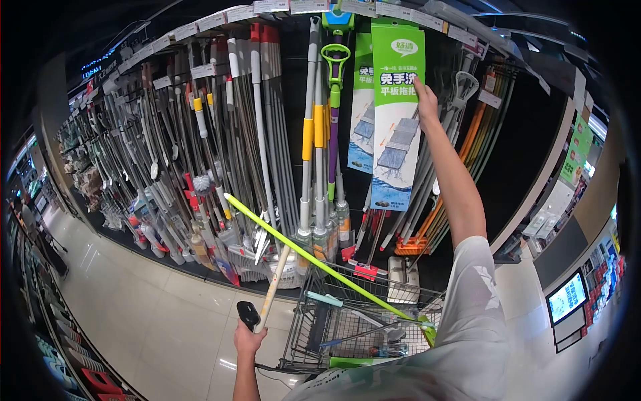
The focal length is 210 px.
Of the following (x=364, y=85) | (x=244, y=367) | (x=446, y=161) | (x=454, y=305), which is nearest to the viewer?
(x=454, y=305)

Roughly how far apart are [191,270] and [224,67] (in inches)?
65.52

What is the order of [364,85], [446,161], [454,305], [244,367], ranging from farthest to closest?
[364,85] → [244,367] → [446,161] → [454,305]

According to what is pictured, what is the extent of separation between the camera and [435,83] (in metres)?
0.633

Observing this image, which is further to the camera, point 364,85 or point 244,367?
point 364,85

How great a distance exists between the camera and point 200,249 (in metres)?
1.223

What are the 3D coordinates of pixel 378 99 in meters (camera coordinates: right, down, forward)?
(0.146, -0.274, 0.442)

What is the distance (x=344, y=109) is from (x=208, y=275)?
1651 millimetres

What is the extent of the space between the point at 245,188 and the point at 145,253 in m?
1.812

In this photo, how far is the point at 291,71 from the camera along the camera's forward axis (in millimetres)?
759

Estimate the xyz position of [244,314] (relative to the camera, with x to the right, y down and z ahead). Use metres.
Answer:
(-0.237, 0.329, 0.550)

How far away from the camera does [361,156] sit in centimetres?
79.6

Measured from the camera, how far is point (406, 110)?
440 millimetres

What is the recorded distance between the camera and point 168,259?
1610 mm

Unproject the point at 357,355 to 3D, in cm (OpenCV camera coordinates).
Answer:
(19.8, 76.1, 86.0)

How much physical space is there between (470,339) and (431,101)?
1.619ft

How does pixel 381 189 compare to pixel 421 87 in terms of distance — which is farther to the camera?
pixel 381 189

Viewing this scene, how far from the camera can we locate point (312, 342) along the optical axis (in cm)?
73.4

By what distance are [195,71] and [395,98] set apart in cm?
60.9

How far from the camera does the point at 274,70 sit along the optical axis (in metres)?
0.654

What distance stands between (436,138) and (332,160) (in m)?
0.479

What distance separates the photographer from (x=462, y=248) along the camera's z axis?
285mm
